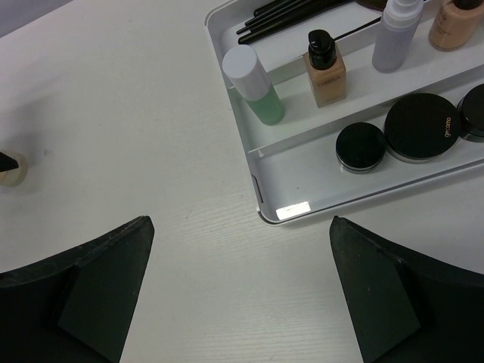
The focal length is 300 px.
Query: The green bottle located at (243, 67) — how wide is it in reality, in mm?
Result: It's about 28 millimeters across.
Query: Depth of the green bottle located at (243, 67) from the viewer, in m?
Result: About 0.238 meters.
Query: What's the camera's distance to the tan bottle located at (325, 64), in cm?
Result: That's 25.8 centimeters.
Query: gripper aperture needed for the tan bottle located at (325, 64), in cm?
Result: That'd be about 3.0 centimeters.
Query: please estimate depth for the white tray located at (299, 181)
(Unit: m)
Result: Roughly 0.325 meters.
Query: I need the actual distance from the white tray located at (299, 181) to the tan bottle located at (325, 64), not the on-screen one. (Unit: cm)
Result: 12.2 centimeters
